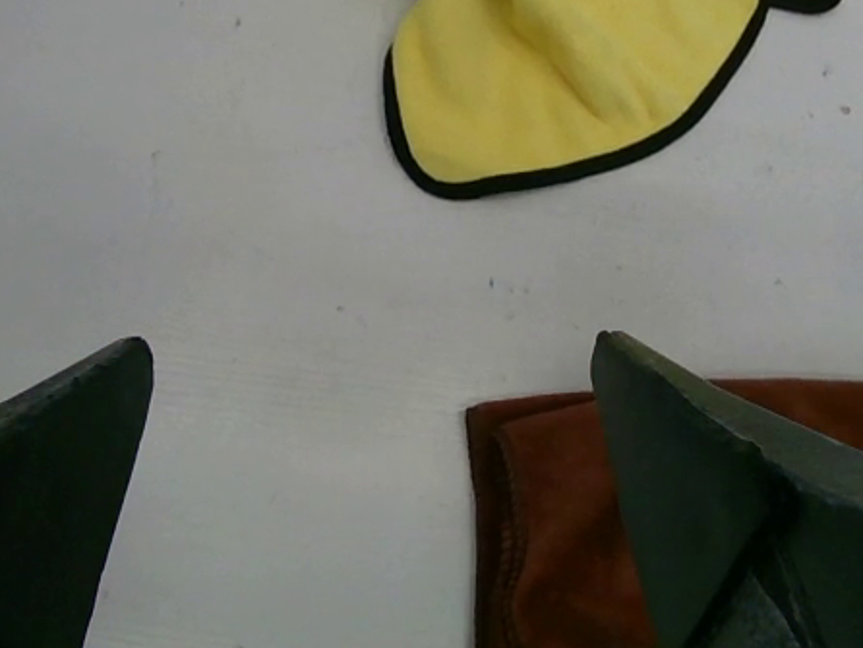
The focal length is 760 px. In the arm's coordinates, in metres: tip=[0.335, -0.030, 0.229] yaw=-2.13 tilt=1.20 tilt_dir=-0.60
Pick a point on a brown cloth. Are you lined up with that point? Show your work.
Brown cloth: at (560, 592)
Where the gripper would land if it went straight down: (343, 436)
Error right in the image ~ 0.097 m
Error up in the image ~ -0.066 m
Image right, in the arm's axes = (cos(yaw), sin(yaw)) = (cos(-2.13), sin(-2.13)) = (-0.531, -0.848)
Image up, in the arm's axes = (-sin(yaw), cos(yaw)) = (0.848, -0.531)
Move = error right * image right + error up * image up = 0.097 * (-0.531, -0.848) + (-0.066) * (0.848, -0.531) = (-0.107, -0.047) m
Target = tip + move = (0.335, -0.030) + (-0.107, -0.047) = (0.228, -0.077) m
Distance to move = sqrt((-0.107)**2 + (-0.047)**2) = 0.117 m
Lined up (within 0.02 m)? 0.117 >= 0.02, so no
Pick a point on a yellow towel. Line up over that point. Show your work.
Yellow towel: at (581, 29)
Where the gripper would land if it went straight down: (343, 436)
Error right in the image ~ 0.122 m
Error up in the image ~ 0.214 m
Image right, in the arm's axes = (cos(yaw), sin(yaw)) = (cos(-2.13), sin(-2.13)) = (-0.531, -0.848)
Image up, in the arm's axes = (-sin(yaw), cos(yaw)) = (0.848, -0.531)
Move = error right * image right + error up * image up = 0.122 * (-0.531, -0.848) + 0.214 * (0.848, -0.531) = (0.117, -0.217) m
Target = tip + move = (0.335, -0.030) + (0.117, -0.217) = (0.452, -0.247) m
Distance to move = sqrt(0.117**2 + (-0.217)**2) = 0.247 m
Lined up before moving (within 0.02 m)? 0.247 >= 0.02, so no
